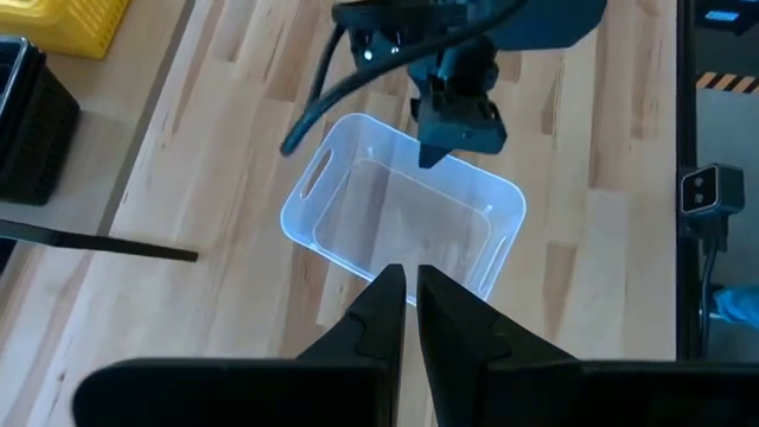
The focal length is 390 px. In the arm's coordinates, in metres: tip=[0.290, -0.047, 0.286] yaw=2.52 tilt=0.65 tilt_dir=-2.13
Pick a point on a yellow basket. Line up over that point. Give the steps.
Yellow basket: pixel (67, 25)
Going straight down, the gripper lands at: (407, 320)
Gap right in the image ≈ -0.252 m
Gap up in the image ≈ 0.207 m
Image right, in the arm's axes = (cos(yaw), sin(yaw)) = (cos(2.52), sin(2.52)) = (-0.813, 0.582)
Image up, in the arm's axes = (-sin(yaw), cos(yaw)) = (-0.582, -0.813)
Move = gap right · image right + gap up · image up = -0.252 · (-0.813, 0.582) + 0.207 · (-0.582, -0.813) = (0.084, -0.315) m
Goal = tip + move = (0.290, -0.047) + (0.084, -0.315) = (0.374, -0.362) m
Distance to move = √(0.084² + (-0.315)²) = 0.326 m
Lined up before moving (within 0.02 m)? 0.326 ≥ 0.02, so no
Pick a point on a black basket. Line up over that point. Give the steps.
Black basket: pixel (38, 104)
Going straight down, the gripper lands at: (407, 320)
Gap right in the image ≈ -0.257 m
Gap up in the image ≈ 0.141 m
Image right, in the arm's axes = (cos(yaw), sin(yaw)) = (cos(2.52), sin(2.52)) = (-0.813, 0.582)
Image up, in the arm's axes = (-sin(yaw), cos(yaw)) = (-0.582, -0.813)
Move = gap right · image right + gap up · image up = -0.257 · (-0.813, 0.582) + 0.141 · (-0.582, -0.813) = (0.127, -0.264) m
Goal = tip + move = (0.290, -0.047) + (0.127, -0.264) = (0.417, -0.311) m
Distance to move = √(0.127² + (-0.264)²) = 0.293 m
Lined up before moving (within 0.02 m)? 0.293 ≥ 0.02, so no
